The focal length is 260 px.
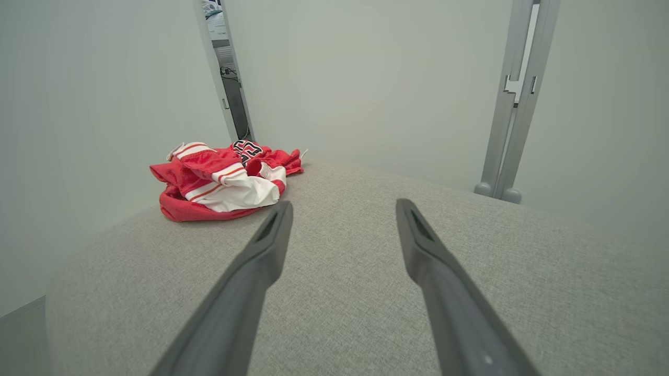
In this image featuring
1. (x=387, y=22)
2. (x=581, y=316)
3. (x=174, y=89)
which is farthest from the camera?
(x=174, y=89)

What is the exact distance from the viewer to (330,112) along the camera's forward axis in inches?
35.28

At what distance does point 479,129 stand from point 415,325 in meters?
0.576

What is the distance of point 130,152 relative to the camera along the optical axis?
30.01 inches

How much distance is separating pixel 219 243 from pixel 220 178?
3.33 inches

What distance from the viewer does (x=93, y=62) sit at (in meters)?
0.646

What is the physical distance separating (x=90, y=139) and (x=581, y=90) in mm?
1175

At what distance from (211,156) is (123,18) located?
64.2cm

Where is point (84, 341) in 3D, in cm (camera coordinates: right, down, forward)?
(-25.0, 15.4, 24.6)

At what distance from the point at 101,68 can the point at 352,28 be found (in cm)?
68.9

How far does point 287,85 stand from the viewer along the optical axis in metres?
0.969

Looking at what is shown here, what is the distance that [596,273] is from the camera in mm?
234

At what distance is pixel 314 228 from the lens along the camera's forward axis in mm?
333

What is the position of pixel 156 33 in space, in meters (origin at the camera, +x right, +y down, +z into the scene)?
(-0.512, -0.445, 0.720)

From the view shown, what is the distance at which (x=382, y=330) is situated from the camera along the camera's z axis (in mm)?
207

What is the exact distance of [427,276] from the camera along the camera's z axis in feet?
0.258

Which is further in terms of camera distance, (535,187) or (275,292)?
(535,187)

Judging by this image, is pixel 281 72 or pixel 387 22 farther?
pixel 281 72

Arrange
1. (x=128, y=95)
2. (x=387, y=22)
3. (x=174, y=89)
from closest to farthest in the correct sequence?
(x=387, y=22) < (x=128, y=95) < (x=174, y=89)

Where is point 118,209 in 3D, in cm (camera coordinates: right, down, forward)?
(-66.8, 6.5, 78.5)

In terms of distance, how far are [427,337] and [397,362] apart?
0.031 m

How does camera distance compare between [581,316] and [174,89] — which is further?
[174,89]

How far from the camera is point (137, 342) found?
23.4 centimetres
